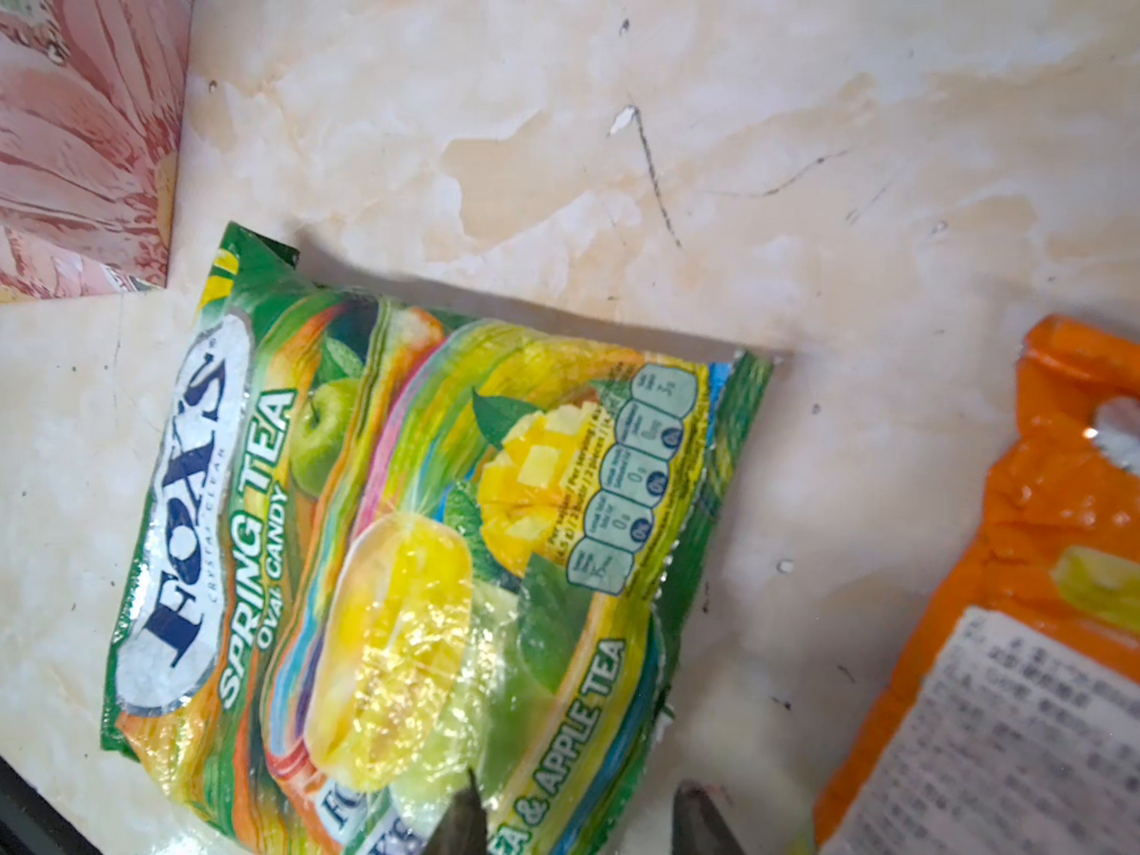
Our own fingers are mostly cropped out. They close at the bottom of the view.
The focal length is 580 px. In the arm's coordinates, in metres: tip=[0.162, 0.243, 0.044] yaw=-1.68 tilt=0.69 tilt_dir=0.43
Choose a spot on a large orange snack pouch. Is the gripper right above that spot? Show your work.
Large orange snack pouch: pixel (1118, 811)
Going straight down, the gripper lands at: (591, 792)
Offset right in the picture ≈ 0.072 m
Offset up in the picture ≈ 0.010 m (measured parallel to the ground, though from here the point appears below the landing spot)
Picture right, in the arm's axes = (cos(yaw), sin(yaw)) = (cos(-1.68), sin(-1.68)) = (-0.109, -0.994)
Picture up, in the arm's axes = (-sin(yaw), cos(yaw)) = (0.994, -0.109)
Move = offset right × picture right + offset up × picture up = 0.072 × (-0.109, -0.994) + 0.010 × (0.994, -0.109) = (0.002, -0.073) m
New position = tip + move = (0.162, 0.243) + (0.002, -0.073) = (0.164, 0.170) m
Distance to move = √(0.002² + (-0.073)²) = 0.073 m
Lined up (within 0.02 m)? 0.073 ≥ 0.02, so no
